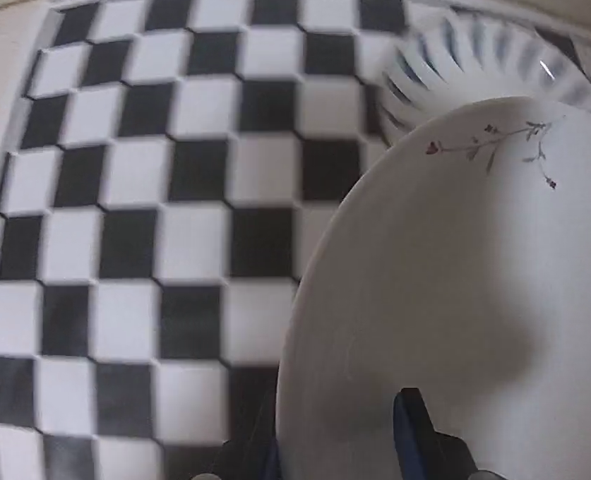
distance from camera to the point at column 1, row 327 ... 251 mm
the point at column 80, row 378 depth ... 247 mm
the point at column 291, row 33–the point at column 1, row 327 distance ... 309 mm
distance from camera to the point at column 204, row 406 ... 247 mm
